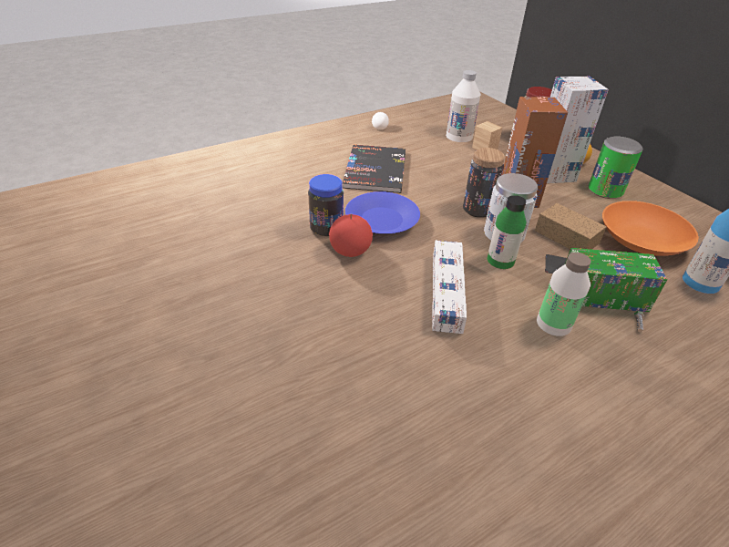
What is the depth value of the box at 535,139?
1) 36.6 inches 2) 24.4 inches
1) 36.6 inches

Depth to the bottle at 565,295, please.
1) 27.9 inches 2) 15.3 inches 3) 8.4 inches
1) 27.9 inches

Range to the surface at 639,11?
1) 136.3 inches 2) 80.4 inches 3) 47.4 inches 4) 28.0 inches
3) 47.4 inches

